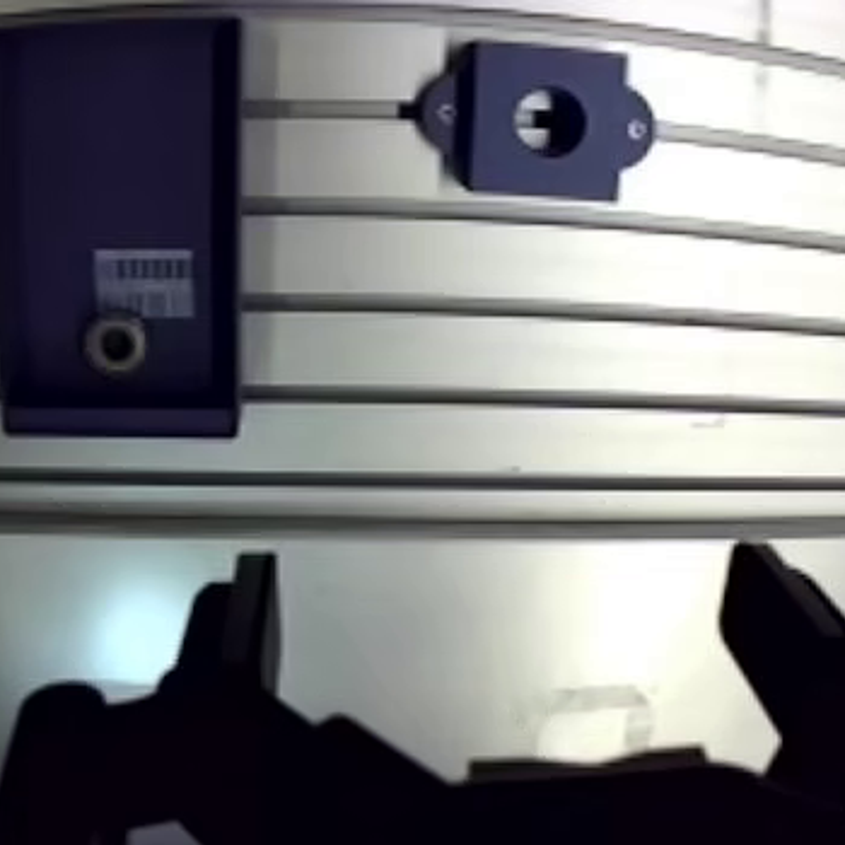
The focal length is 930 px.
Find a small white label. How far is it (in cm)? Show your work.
Pixel: (148, 274)
Endpoints: (144, 249), (144, 317)
Size in the image = 317 - 249 = 68 px
Real size ≈ 3.5 cm
Depth = focal length × real size / size in the image = 930 × 3.5 / 68 = 47.9 cm
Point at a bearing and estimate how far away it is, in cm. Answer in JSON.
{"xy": [119, 341], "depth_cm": 46.8}
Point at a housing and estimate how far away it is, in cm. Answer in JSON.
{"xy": [602, 126], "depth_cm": 41.3}
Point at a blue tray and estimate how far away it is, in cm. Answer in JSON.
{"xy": [109, 148], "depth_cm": 42.9}
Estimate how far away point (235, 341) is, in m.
0.452
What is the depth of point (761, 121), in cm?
43.3
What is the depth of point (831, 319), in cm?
48.2
